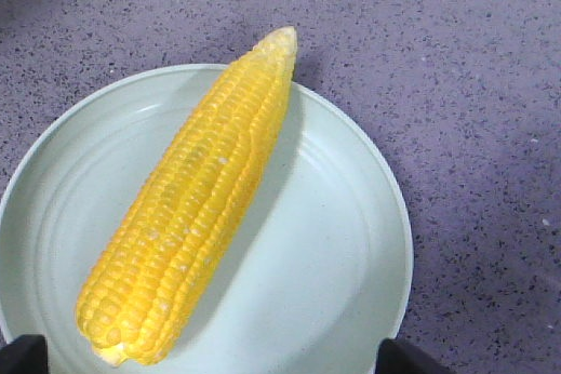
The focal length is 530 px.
From which side should air be blown at the cob to move it toward the photo's middle, right or left? -> left
Using clock directions with 12 straight ahead, is the cob nearer 9 o'clock or 3 o'clock for someone behind the camera facing the same way? -> 9 o'clock
